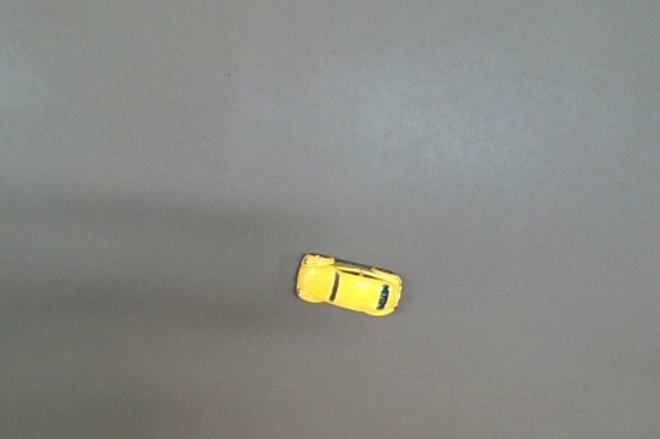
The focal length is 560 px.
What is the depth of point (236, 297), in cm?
58.5
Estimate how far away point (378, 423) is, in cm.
61.6
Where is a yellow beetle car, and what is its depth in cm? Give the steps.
Pixel: (327, 279)
Endpoints: (297, 274), (399, 297)
Apparent span = √((399 − 297)² + (297 − 274)²) = 105 px
True span ≈ 10.7 cm
Depth = focal length × true span ÷ apparent span = 560 × 10.7 ÷ 105 = 57.1 cm
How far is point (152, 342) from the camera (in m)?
0.592
